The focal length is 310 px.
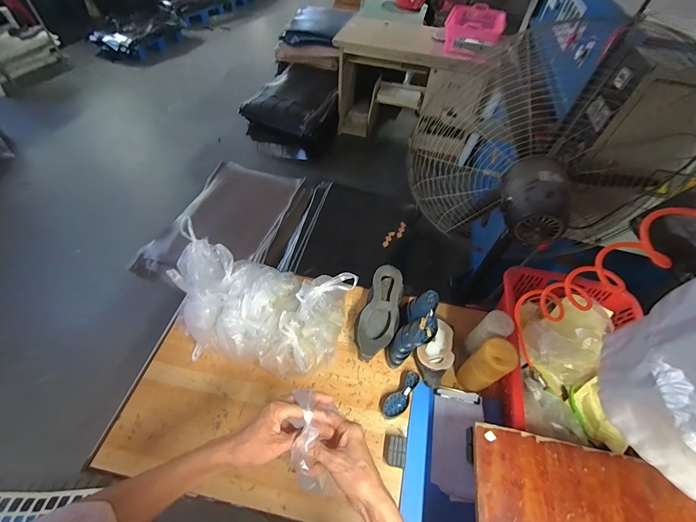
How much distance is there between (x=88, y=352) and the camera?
158.6 cm

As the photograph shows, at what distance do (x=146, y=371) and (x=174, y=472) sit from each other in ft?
1.733

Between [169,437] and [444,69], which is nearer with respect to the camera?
[169,437]

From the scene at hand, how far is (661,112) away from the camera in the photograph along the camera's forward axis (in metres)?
0.670

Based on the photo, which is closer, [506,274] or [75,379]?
[506,274]

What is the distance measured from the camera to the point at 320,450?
1.400 ft

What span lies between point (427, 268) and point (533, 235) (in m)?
1.335

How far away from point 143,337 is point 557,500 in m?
1.880

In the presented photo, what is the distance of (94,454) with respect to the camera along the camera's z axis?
27.69 inches

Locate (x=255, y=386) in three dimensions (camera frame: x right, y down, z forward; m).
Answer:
(-0.245, 0.333, 0.811)

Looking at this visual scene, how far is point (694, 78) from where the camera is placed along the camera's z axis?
2.006 feet

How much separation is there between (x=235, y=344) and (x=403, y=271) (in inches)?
58.00

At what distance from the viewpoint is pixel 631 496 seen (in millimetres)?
533

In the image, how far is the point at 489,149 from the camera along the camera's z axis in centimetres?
81.0

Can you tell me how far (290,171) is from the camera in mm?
2585

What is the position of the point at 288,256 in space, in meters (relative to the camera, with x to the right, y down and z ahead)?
(-0.325, -0.022, 1.659)

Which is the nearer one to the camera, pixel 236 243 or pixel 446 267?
pixel 236 243

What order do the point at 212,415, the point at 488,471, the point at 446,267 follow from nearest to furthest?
the point at 488,471
the point at 212,415
the point at 446,267

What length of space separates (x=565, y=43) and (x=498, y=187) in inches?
38.04

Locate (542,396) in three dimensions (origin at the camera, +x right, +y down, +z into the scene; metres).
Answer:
(0.487, 0.339, 0.765)

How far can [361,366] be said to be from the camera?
0.858m

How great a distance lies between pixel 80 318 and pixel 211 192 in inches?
40.12

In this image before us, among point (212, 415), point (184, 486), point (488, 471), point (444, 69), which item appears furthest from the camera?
point (444, 69)
